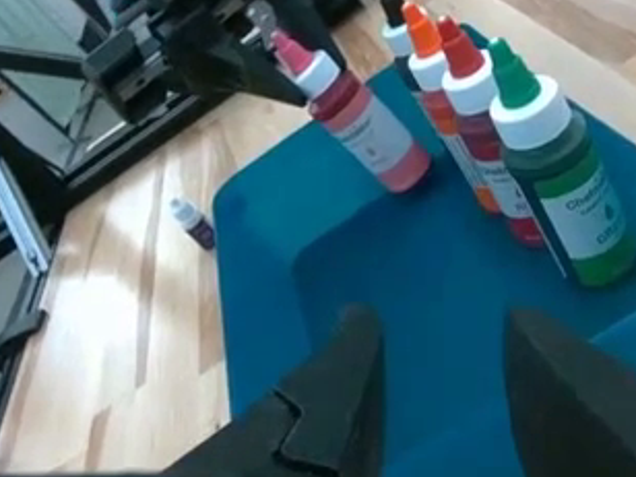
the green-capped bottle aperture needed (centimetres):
3
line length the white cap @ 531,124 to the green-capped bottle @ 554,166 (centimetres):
2
